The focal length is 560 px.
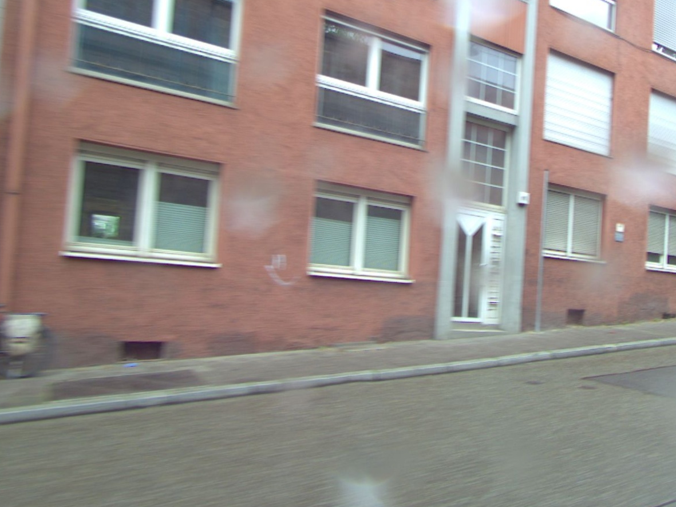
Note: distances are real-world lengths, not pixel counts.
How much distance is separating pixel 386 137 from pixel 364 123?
1.56ft

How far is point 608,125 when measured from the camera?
42.1 ft

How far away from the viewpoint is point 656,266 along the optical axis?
1345 cm

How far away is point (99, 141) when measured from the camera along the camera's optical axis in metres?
7.81

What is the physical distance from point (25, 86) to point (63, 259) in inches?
84.9

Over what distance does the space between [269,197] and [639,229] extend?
939cm

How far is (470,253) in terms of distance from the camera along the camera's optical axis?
1217cm

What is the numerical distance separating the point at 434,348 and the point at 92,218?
5.35 meters

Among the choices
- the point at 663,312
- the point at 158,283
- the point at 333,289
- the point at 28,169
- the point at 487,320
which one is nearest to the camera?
the point at 28,169

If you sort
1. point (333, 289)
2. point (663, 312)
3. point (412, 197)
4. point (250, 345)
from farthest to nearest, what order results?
point (663, 312)
point (412, 197)
point (333, 289)
point (250, 345)

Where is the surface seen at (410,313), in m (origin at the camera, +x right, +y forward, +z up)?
(1.30, 10.02, -1.03)

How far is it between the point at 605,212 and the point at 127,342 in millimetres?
10348

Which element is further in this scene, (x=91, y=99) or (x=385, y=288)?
(x=385, y=288)

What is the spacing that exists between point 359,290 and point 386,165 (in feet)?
7.04

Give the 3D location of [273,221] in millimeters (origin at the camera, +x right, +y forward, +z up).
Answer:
(-995, 8839, 480)

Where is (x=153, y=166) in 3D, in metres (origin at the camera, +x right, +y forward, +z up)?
(-2.62, 8.16, 1.19)

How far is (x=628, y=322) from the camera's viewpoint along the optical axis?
12.1 meters

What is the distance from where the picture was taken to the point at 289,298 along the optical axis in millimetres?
8936

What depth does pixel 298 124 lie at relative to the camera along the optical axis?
8992mm

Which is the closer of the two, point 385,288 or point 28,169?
point 28,169

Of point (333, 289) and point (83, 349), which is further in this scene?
point (333, 289)

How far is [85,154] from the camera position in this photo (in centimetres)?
778

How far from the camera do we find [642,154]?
1326cm
